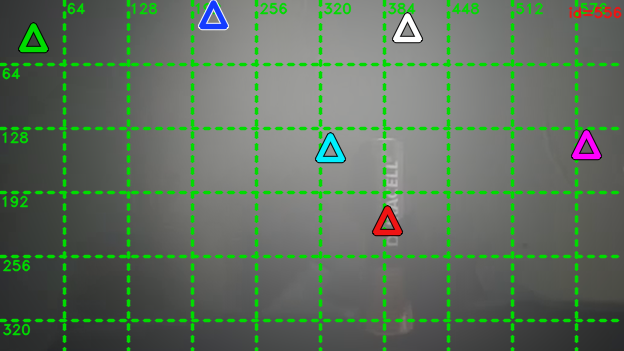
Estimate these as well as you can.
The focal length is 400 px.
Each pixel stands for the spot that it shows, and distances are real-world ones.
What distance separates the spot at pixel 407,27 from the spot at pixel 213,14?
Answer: Approximately 1.9in.
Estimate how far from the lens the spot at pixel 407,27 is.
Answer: Approximately 3.9in.
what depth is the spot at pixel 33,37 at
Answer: Approximately 3.6in.
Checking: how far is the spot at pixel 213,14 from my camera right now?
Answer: Approximately 3.8in.
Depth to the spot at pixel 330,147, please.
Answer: Approximately 3.8in.
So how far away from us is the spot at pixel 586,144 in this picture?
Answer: Approximately 4.1in.
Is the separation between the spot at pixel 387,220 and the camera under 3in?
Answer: No.
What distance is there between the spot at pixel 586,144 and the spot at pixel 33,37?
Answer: Approximately 5.5in.
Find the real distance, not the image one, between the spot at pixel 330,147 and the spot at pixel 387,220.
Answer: Approximately 0.9in.
